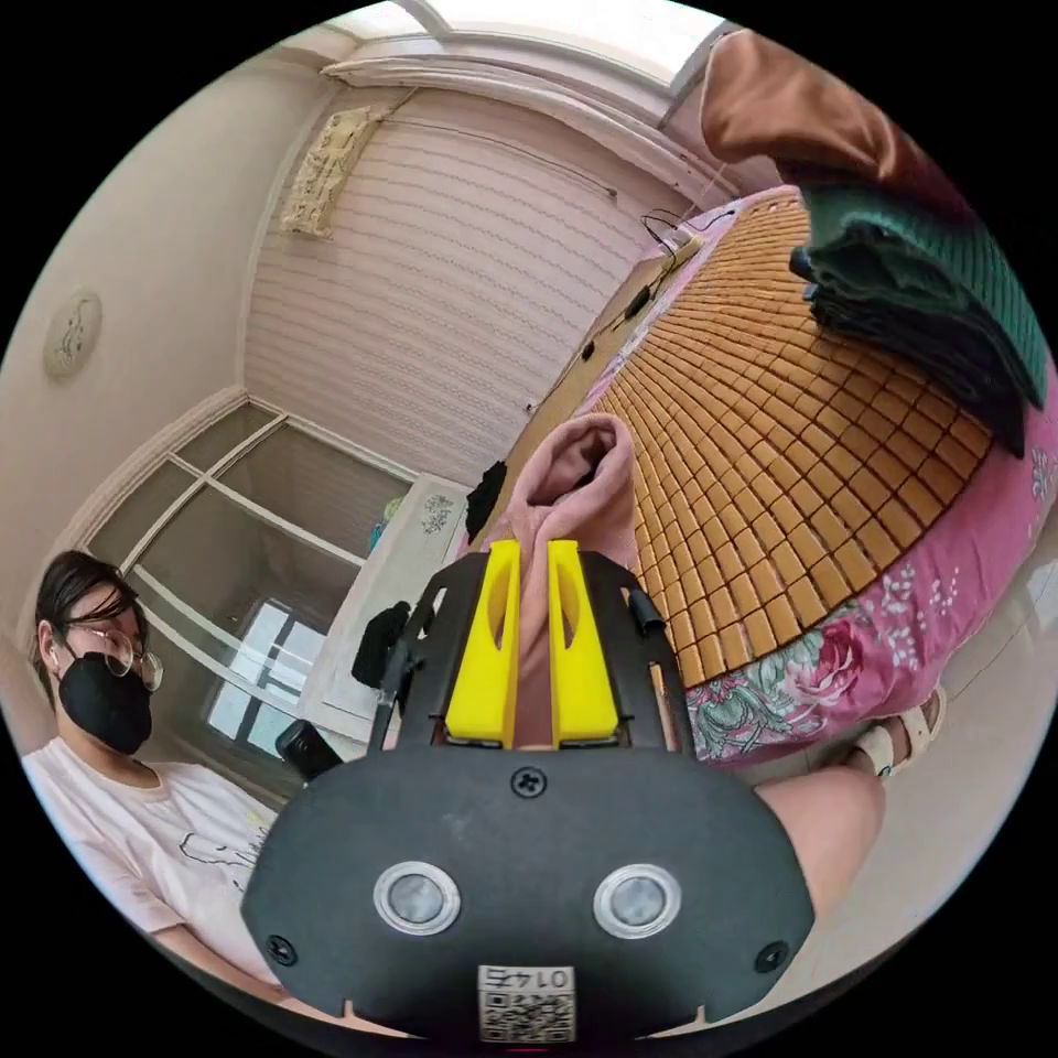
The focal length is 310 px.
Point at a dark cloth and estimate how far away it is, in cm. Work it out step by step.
Location: (483, 497)
Endpoints: (466, 531), (501, 461)
Size in pixels = √((501 - 466)² + (531 - 461)²) = 78 px
Actual size ≈ 52.9 cm
Distance from the camera = focal length × actual size / size in pixels = 310 × 52.9 / 78 = 210.2 cm
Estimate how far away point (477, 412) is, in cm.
206.5
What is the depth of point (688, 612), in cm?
31.2
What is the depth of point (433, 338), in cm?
171.7
